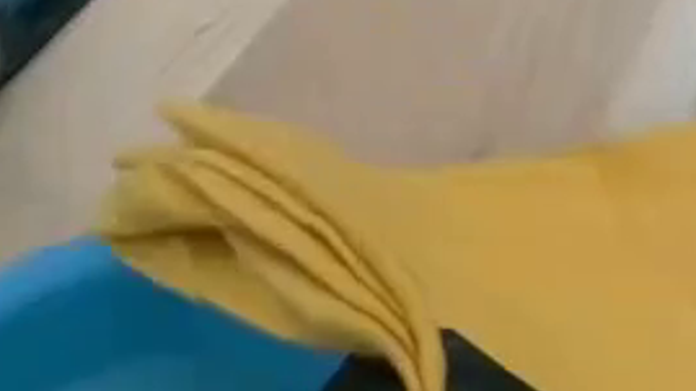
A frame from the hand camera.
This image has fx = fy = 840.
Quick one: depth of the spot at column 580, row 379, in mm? Roughly 184 millimeters.
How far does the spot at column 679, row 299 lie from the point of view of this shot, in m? About 0.202 meters.
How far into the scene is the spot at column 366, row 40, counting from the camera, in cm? Close to 23.9 centimeters.
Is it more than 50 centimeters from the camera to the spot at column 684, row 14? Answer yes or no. No
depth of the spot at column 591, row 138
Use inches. Depth: 9.1 inches.
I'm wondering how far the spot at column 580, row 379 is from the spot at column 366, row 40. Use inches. About 4.4 inches, straight-line.
